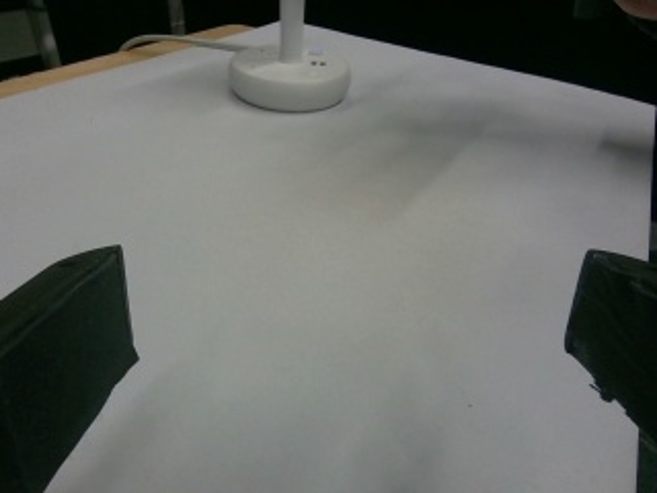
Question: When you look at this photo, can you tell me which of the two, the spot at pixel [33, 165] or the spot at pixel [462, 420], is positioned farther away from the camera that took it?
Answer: In terms of distance to the camera, between the spot at pixel [33, 165] and the spot at pixel [462, 420] the larger belongs to the spot at pixel [33, 165].

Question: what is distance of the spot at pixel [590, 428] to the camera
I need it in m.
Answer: In camera coordinates, the spot at pixel [590, 428] has a depth of 0.184 m.

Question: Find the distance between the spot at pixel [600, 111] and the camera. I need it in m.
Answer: The range from the camera to the spot at pixel [600, 111] is 0.472 m.

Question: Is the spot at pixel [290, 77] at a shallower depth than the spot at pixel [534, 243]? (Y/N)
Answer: N

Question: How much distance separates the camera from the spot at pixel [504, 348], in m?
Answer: Looking through the camera, the spot at pixel [504, 348] is about 0.213 m away.

